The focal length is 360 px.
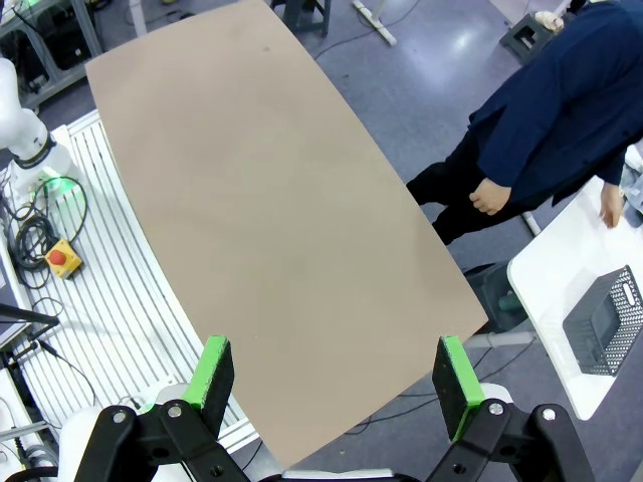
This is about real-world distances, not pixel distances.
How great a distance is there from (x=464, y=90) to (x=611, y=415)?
2.571 metres

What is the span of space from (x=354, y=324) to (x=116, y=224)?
0.666 metres

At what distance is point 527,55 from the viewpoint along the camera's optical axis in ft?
8.007

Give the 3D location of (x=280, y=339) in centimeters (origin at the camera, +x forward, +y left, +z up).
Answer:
(73.8, 8.8, -18.8)

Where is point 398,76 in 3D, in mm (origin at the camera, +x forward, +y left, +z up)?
(2135, -484, 1110)

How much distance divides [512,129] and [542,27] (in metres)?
2.492

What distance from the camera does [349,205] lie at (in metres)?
0.844

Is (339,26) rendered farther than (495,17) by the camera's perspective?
No

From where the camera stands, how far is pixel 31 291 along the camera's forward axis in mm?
764

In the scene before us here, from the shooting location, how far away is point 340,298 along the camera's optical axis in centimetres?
78.2

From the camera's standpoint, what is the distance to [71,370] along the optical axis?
741mm

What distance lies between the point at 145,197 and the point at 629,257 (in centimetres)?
158.8

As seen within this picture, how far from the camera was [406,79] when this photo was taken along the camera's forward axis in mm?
2140

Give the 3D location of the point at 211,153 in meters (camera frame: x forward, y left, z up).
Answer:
(0.813, 0.263, 0.227)

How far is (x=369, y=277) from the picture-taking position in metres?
0.808

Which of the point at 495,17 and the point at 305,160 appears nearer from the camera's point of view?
the point at 305,160

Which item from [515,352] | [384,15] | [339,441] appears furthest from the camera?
[384,15]

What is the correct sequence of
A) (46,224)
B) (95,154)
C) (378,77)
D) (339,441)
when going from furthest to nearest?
(378,77) → (339,441) → (95,154) → (46,224)

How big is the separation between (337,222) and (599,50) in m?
0.698

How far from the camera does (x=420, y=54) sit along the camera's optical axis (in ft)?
7.347

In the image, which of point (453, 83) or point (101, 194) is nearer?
point (101, 194)

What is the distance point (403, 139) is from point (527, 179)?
1292 millimetres

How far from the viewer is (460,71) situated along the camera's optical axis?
7.466 ft
